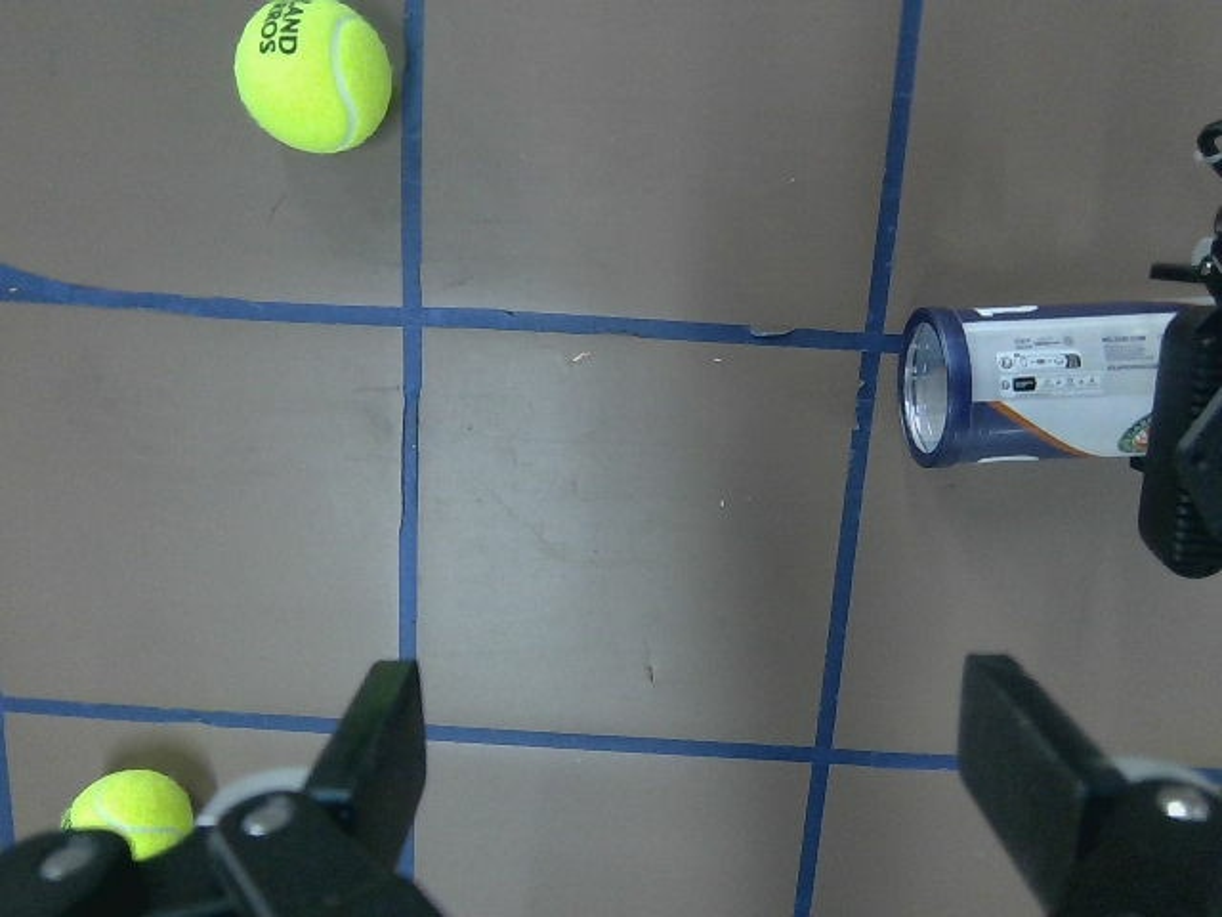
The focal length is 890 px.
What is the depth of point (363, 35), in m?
0.39
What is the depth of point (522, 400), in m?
0.47
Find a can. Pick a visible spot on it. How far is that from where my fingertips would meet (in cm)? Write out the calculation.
Where the fingertips would meet: at (691, 672), depth ≈ 15.9 cm
Can: at (1007, 383), depth ≈ 38.0 cm
Ahead = object depth − fingertip depth = 38.0 − 15.9 = 22.1 cm
Right of the fingertips ≈ 15.0 cm
Down from the fingertips ≈ -6.9 cm
Distance = √(ahead² + right² + down²) = √(22.1² + 15.0² + (-6.9)²) = 27.6 cm
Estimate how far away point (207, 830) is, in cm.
9.8
